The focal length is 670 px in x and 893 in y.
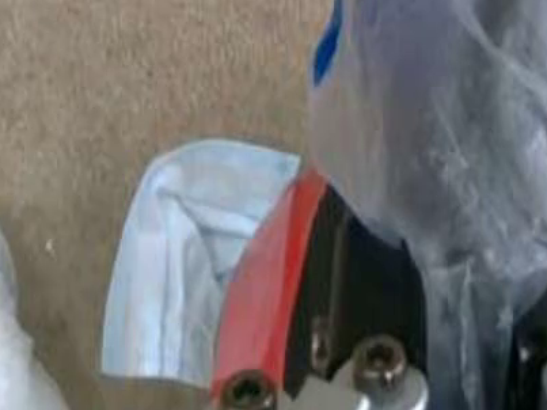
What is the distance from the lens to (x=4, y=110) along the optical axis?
0.41 meters

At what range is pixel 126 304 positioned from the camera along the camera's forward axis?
0.36 m

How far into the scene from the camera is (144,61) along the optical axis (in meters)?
0.42

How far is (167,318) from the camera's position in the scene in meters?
0.37

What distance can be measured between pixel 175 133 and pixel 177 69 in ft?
0.10

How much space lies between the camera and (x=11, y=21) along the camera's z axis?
41.0 cm

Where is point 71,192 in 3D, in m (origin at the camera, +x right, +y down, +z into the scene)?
(-0.113, -0.006, 0.404)

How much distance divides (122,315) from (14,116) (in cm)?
11.8

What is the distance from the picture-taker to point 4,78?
0.41 m

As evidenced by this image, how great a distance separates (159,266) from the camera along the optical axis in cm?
37.0

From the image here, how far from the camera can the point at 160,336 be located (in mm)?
363

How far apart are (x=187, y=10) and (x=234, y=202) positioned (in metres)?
0.10

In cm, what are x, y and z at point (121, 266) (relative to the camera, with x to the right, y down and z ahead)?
(-7.5, 2.3, 35.5)

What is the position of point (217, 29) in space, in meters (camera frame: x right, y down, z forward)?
(-0.033, -0.082, 0.423)

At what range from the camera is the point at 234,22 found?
0.42 m
